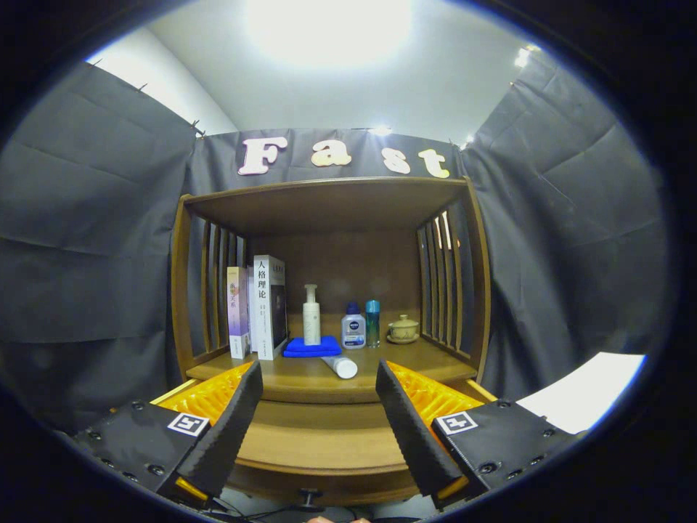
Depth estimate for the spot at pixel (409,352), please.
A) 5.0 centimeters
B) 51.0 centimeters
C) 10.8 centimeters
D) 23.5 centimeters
B)
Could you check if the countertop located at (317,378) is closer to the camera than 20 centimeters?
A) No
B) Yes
A)
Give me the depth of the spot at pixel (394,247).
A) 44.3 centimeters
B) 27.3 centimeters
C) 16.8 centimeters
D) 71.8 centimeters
D)
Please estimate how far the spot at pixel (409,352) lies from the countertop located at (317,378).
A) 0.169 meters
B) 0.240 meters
B)
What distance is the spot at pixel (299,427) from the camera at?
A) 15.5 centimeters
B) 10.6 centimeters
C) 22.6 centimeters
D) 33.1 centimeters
D)
